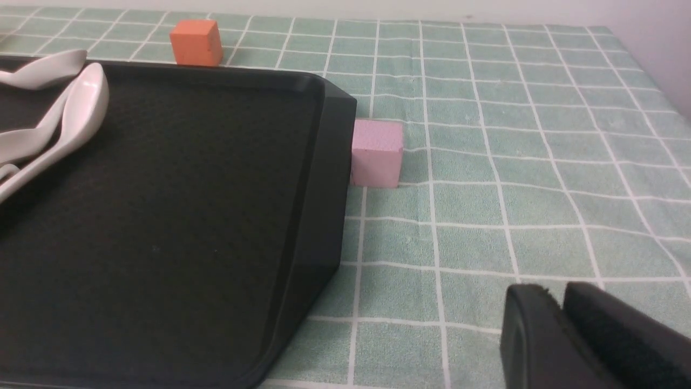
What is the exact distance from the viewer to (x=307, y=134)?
16.00 inches

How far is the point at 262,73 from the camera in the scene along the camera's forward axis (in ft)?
1.526

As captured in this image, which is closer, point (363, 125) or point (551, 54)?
point (363, 125)

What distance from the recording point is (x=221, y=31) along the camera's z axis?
59.1 centimetres

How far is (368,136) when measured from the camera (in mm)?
361

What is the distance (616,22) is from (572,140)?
292 millimetres

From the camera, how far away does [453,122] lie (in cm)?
44.0

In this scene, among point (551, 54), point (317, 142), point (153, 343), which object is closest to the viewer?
point (153, 343)

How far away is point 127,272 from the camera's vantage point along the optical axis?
0.295 metres

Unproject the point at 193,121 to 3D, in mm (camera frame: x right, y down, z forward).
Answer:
(-131, -65, 419)

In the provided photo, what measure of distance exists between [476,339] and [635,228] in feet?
0.519

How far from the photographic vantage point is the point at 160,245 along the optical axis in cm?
31.1

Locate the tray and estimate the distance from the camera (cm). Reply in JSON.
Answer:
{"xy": [161, 216], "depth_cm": 33.0}

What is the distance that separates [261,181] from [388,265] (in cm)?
11.7

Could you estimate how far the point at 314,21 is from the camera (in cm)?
62.2

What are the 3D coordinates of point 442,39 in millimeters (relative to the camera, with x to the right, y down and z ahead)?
(114, -187, 580)

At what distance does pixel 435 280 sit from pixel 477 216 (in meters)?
0.070
